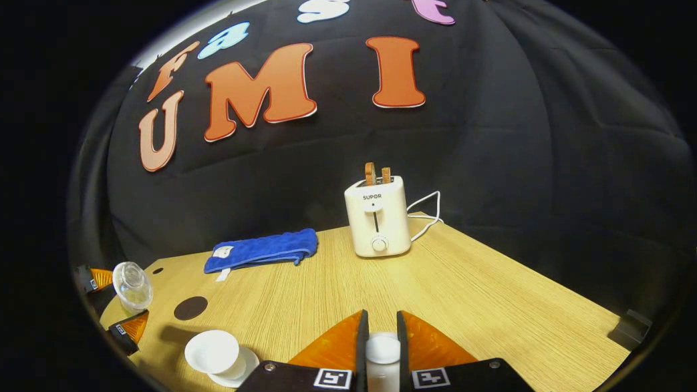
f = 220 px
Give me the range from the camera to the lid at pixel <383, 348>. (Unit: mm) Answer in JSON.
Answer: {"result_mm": 90}
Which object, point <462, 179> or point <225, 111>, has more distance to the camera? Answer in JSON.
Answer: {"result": "point <462, 179>"}
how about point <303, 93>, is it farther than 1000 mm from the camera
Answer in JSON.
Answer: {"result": false}
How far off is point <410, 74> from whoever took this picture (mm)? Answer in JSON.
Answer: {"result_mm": 567}
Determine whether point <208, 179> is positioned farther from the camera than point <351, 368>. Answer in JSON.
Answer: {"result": true}
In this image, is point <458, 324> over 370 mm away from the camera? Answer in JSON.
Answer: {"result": false}
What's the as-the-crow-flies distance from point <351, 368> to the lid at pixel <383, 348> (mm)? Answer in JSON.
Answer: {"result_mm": 32}
